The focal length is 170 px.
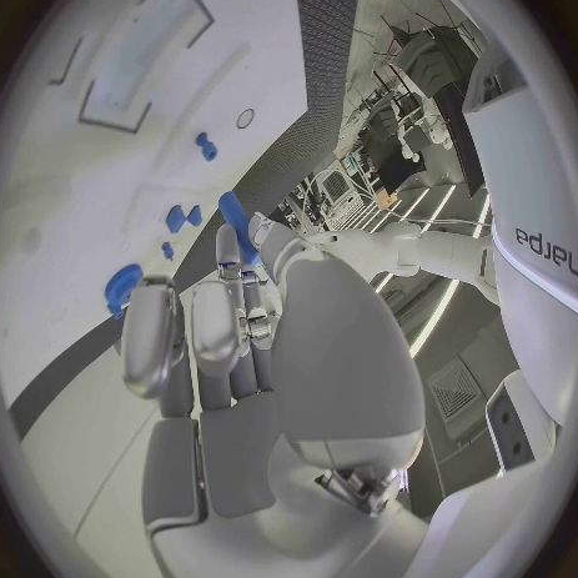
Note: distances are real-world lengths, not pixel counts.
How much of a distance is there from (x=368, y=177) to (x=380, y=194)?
387 millimetres

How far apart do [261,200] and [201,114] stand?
0.314 metres

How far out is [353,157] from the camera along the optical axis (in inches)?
101.59

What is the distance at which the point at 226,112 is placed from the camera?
0.113m

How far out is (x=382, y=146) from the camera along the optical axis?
2178 mm

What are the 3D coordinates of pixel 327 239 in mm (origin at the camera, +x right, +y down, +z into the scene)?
(74, -77, 312)

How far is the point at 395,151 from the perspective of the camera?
2.205 meters

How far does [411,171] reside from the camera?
227.6cm

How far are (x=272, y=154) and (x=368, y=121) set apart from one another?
2094mm

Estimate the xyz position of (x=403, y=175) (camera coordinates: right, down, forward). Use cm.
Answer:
(204.1, -161.4, 231.7)

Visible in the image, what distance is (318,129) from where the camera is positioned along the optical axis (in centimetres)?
28.2

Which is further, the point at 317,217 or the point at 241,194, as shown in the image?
the point at 317,217

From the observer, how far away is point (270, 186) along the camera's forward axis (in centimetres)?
37.4

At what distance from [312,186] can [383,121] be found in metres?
1.622

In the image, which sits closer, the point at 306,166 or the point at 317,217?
the point at 306,166

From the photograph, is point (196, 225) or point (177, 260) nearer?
point (196, 225)

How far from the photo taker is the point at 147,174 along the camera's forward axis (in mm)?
98
